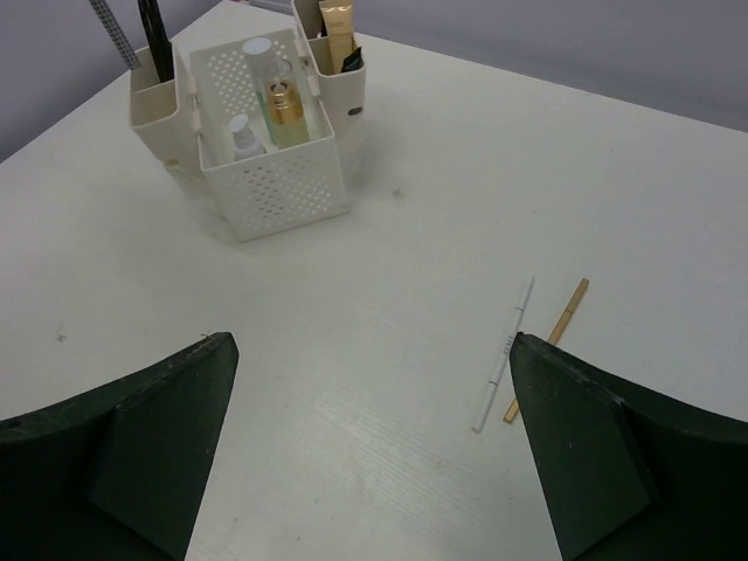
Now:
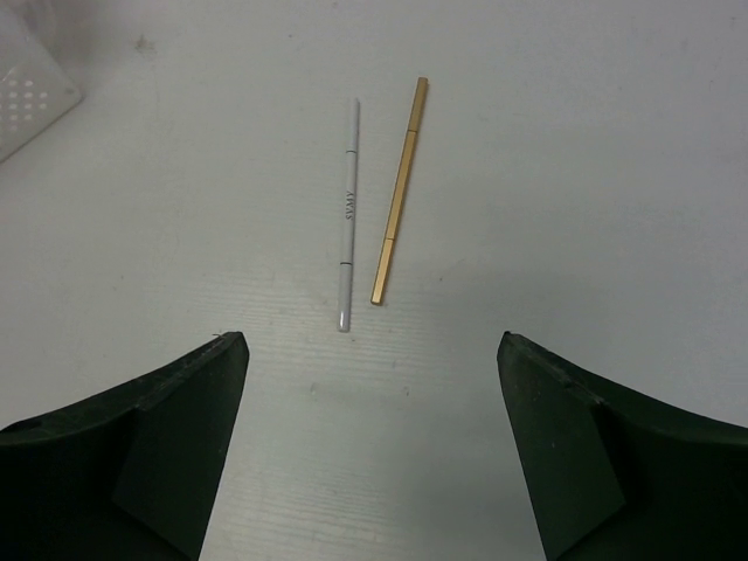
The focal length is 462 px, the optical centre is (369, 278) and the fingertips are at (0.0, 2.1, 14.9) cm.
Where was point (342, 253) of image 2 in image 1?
[492, 375]
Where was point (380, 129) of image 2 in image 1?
[544, 302]
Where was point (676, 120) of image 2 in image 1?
out of view
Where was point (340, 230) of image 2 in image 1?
[495, 359]
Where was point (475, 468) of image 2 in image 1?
out of view
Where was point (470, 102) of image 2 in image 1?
[617, 308]
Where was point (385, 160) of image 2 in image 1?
[542, 325]
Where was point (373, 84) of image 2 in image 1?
[548, 273]
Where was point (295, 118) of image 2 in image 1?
[485, 274]
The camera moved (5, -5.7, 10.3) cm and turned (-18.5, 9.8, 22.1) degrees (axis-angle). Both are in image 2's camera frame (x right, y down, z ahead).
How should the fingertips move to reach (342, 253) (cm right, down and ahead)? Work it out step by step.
In image 1: (492, 375)
Lens distortion: small
With the camera's turn undone = (492, 375) rotated by (18.5, -9.8, -22.1) degrees = (410, 190)
Parallax in x = 410 − 342 = 68 px
Pixels from centre = 410 − 369 = 41 px
Depth = (focal length × move right − pixels from centre × move ahead) ÷ parallax = (462 × 5 − 41 × 10.3) ÷ 68 = (2310 − 422.3) ÷ 68 = 1887.7 ÷ 68 = 27.8 cm
Right of the camera = (x − centre x) × depth ÷ focal length = (342 − 369) × 27.8 ÷ 462 = -1.6 cm
Down from the camera = (y − centre y) × depth ÷ focal length = (253 − 278) × 27.8 ÷ 462 = -1.5 cm
From the fingertips = (right, down, depth) − fingertips = (-1.6, -1.5, 27.8) − (0.0, 2.1, 14.9) = (-1.6, -3.6, 12.9) cm
Between the fingers? no
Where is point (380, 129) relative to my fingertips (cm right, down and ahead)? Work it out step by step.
In image 1: (544, 302)
Lens distortion: small
With the camera's turn undone = (544, 302) rotated by (18.5, -9.8, -22.1) degrees = (434, 101)
Parallax in x = 434 − 380 = 54 px
Pixels from centre = 434 − 369 = 65 px
Depth = (focal length × move right − pixels from centre × move ahead) ÷ parallax = (462 × 5 − 65 × 10.3) ÷ 54 = (2310 − 669.5) ÷ 54 = 1640.5 ÷ 54 = 30.4 cm
Right of the camera = (x − centre x) × depth ÷ focal length = (380 − 369) × 30.4 ÷ 462 = 0.7 cm
Down from the camera = (y − centre y) × depth ÷ focal length = (129 − 278) × 30.4 ÷ 462 = -9.8 cm
From the fingertips = (right, down, depth) − fingertips = (0.7, -9.8, 30.4) − (0.0, 2.1, 14.9) = (0.7, -11.9, 15.5) cm
Between the fingers? no
